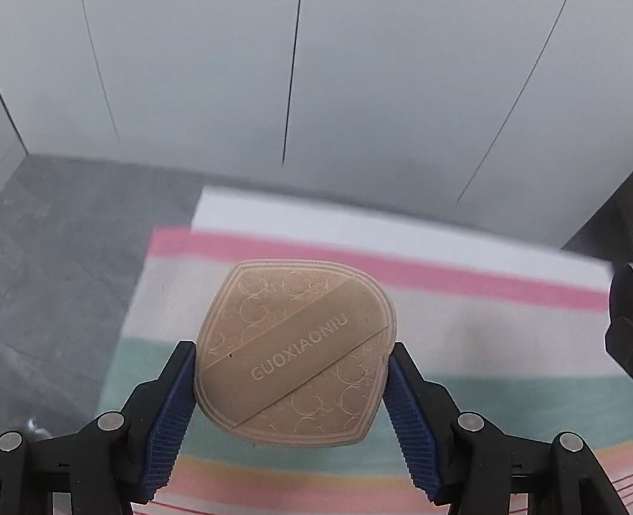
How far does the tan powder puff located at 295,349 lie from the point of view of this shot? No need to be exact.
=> 11 cm
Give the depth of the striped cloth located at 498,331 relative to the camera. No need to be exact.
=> 33 cm
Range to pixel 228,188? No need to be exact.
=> 95 cm
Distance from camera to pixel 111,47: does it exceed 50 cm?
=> yes
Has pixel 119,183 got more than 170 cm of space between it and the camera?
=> no
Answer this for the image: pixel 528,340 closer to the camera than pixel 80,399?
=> yes
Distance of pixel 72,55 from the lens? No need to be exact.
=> 64 cm
